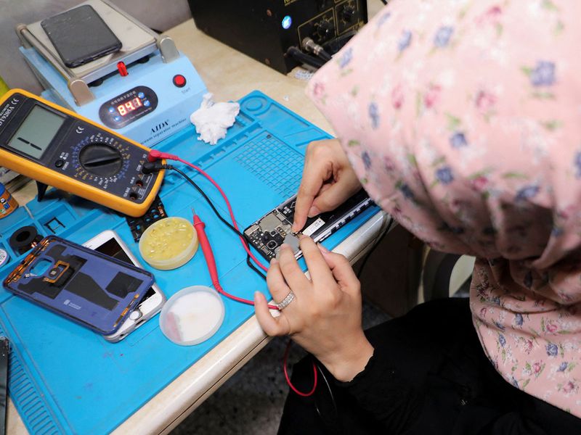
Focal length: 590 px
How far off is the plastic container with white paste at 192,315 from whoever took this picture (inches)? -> 23.2 in.
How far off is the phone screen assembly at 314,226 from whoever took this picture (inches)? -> 24.7 in.
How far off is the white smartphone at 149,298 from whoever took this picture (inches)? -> 23.3 in.
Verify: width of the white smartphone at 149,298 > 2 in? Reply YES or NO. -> YES.
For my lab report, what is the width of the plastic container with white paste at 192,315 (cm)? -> 6.8 cm.
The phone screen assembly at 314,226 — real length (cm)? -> 13.8 cm.
